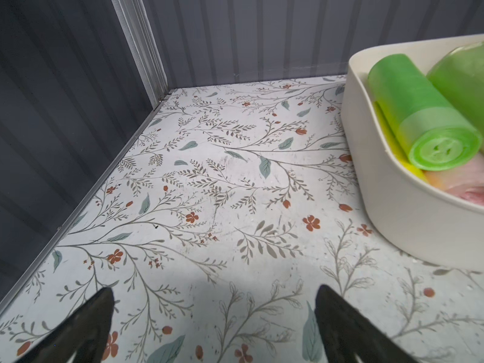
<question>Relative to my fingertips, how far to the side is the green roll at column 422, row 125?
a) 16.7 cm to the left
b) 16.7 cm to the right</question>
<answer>b</answer>
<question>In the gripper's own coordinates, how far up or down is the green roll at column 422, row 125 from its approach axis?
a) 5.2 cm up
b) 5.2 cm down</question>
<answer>a</answer>
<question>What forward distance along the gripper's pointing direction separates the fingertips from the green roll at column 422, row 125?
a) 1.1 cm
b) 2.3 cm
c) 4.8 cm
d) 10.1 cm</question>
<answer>d</answer>
